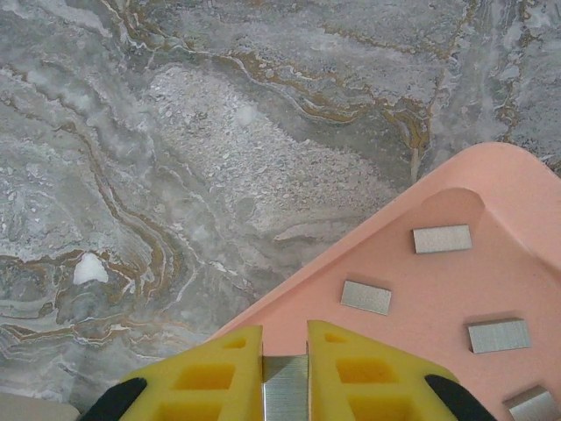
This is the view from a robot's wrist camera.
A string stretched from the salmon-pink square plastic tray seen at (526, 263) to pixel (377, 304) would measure 8 centimetres.
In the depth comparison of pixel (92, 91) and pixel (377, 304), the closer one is pixel (377, 304).
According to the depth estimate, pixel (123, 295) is 19 centimetres from the camera.
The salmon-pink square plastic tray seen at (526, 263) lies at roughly 17 centimetres from the camera.
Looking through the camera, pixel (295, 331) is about 17 centimetres away.
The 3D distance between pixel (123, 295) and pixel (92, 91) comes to 13 centimetres.
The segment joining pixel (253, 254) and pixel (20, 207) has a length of 15 centimetres.
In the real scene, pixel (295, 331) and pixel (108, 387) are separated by 11 centimetres, point to point.
